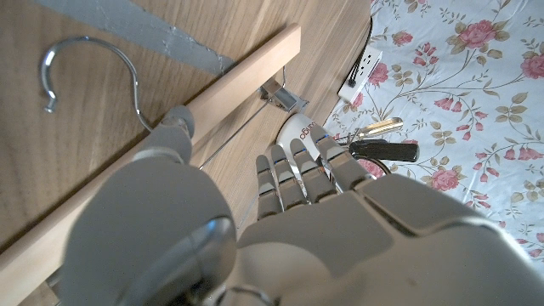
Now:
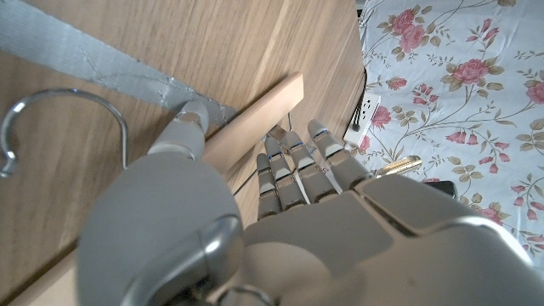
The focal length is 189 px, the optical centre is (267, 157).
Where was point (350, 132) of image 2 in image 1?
[346, 87]
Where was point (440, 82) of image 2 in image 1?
[445, 42]
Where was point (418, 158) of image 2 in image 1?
[401, 120]
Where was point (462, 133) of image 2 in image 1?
[450, 99]
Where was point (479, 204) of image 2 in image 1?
[445, 166]
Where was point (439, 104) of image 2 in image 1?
[437, 66]
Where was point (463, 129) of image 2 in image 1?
[452, 96]
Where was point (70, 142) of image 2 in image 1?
[91, 85]
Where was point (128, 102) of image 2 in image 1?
[136, 50]
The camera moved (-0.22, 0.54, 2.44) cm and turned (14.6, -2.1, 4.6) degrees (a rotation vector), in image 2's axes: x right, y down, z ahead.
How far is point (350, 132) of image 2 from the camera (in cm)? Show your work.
In image 1: (346, 87)
Lens distortion: small
Without the rotation = (346, 87) rotated by (-14.6, 2.1, -4.6) degrees = (345, 131)
Parallax in x = 345 − 350 = -5 px, too small to triangulate
Depth ≈ 55.2 cm
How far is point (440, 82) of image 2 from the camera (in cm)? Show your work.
In image 1: (445, 42)
Lens distortion: small, but non-square pixels can throw off triangulation
Depth ≈ 49.5 cm
